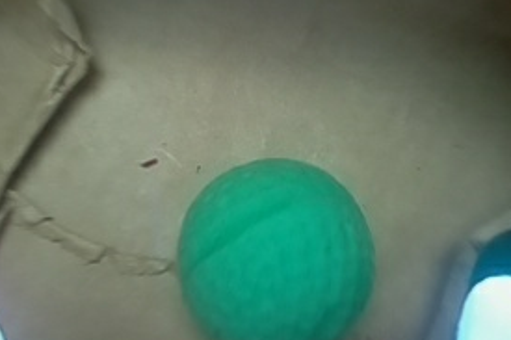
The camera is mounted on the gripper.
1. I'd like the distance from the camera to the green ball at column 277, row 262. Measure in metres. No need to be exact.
About 0.13 m from the camera.
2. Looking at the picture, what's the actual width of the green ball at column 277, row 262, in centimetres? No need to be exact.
About 4 cm.
